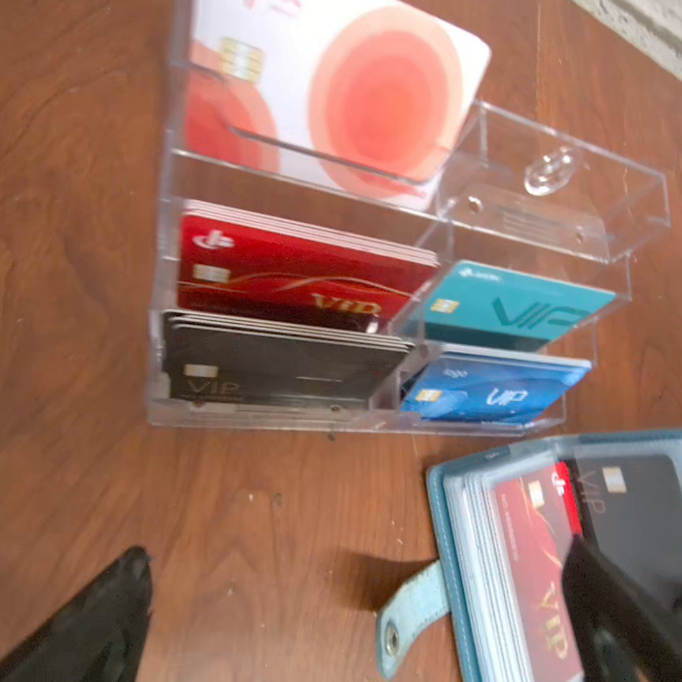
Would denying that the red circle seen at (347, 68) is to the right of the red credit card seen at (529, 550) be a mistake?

no

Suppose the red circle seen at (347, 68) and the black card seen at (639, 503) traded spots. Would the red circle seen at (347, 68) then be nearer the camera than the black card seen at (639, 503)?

no

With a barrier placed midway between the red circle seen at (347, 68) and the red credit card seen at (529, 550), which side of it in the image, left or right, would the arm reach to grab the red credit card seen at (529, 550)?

right

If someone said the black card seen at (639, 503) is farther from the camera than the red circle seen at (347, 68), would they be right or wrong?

right

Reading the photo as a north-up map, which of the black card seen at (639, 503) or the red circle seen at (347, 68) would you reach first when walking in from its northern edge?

the red circle

